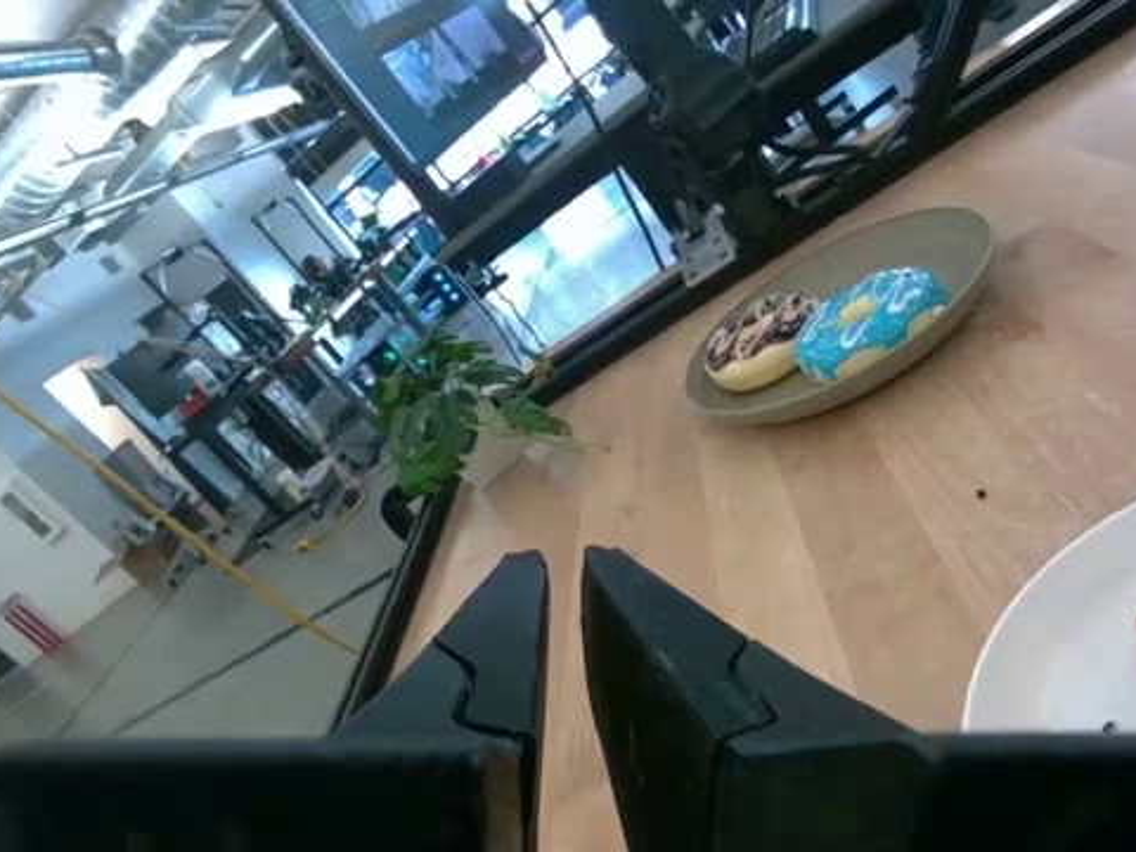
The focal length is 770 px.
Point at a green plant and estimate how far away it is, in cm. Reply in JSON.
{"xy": [448, 394], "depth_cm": 63.5}
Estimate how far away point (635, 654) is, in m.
0.08
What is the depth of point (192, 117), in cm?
411.7
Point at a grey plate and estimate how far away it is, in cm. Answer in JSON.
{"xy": [938, 237], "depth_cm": 45.4}
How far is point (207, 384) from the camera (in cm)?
395.1
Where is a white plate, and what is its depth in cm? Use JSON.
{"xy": [1059, 675], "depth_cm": 22.4}
